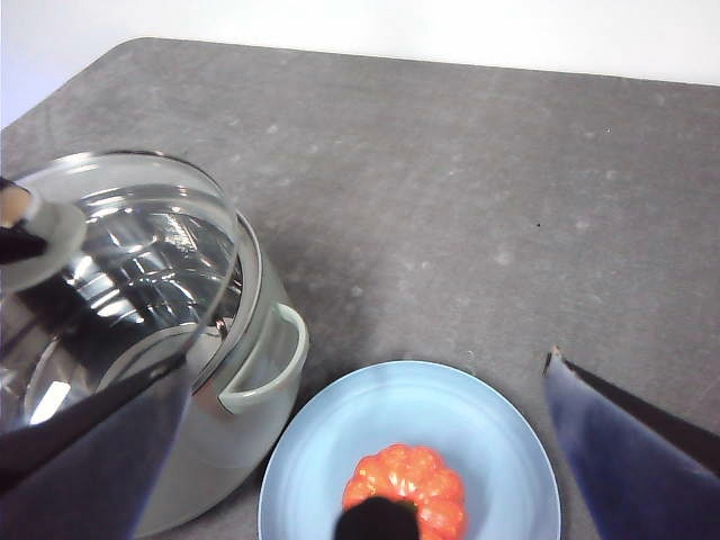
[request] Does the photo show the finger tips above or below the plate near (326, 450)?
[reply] The finger tips appear above the plate near (326, 450) in the photo.
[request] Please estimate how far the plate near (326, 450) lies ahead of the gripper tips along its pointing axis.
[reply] The plate near (326, 450) is 19.5 cm ahead.
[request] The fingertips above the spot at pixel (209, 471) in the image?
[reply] Yes.
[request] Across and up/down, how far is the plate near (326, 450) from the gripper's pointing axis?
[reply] Go 3.2 cm left and 19.6 cm down.
